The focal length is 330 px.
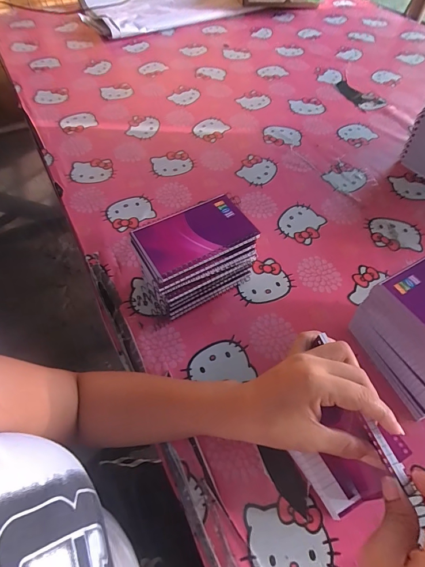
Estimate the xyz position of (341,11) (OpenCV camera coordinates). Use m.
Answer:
(0.425, -0.898, 1.101)

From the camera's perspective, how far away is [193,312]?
462 millimetres

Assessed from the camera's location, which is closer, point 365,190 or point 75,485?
point 75,485

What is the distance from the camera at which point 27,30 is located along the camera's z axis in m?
1.080

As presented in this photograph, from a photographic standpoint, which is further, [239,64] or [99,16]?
[99,16]

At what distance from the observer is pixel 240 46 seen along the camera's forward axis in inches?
37.24

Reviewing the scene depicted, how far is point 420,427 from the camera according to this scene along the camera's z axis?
1.255 ft

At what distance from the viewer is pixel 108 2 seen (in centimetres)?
102.1

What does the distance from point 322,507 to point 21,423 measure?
296mm

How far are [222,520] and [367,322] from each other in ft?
0.885

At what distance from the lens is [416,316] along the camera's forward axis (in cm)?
34.1

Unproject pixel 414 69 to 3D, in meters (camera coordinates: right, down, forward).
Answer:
(0.536, -0.566, 0.882)

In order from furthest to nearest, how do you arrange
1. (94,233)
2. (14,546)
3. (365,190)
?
1. (365,190)
2. (94,233)
3. (14,546)

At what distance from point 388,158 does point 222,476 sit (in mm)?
639

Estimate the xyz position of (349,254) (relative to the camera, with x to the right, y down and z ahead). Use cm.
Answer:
(21.7, -4.6, 52.7)

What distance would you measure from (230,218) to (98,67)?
0.768 m

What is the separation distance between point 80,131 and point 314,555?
2.657 ft

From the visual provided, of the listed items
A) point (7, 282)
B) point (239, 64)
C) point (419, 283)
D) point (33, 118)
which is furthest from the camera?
point (7, 282)

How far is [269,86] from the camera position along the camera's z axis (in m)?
0.832

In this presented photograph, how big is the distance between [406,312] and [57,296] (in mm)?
1563

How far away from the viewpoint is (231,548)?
317 mm

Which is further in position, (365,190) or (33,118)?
(33,118)

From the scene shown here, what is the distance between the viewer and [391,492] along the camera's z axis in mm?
235
